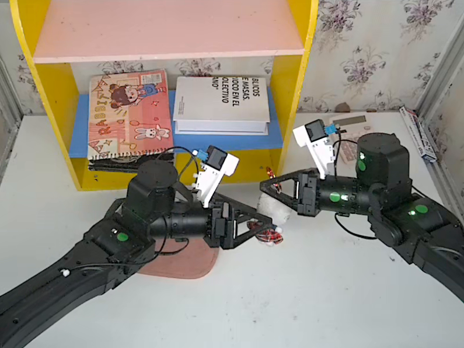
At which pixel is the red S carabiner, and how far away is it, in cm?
(270, 237), 69.2 cm
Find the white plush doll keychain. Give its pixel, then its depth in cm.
(280, 214), 69.6 cm
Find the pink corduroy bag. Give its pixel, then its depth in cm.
(183, 257), 90.8 cm
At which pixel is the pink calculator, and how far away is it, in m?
(348, 150), 1.131 m
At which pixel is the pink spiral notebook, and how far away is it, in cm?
(130, 115), 102.1 cm
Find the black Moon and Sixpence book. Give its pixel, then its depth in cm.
(115, 163), 108.2 cm
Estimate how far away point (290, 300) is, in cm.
88.1
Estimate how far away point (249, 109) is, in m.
0.991
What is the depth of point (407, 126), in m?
1.201
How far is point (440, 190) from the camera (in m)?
1.088
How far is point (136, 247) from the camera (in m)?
0.570
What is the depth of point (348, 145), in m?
1.142
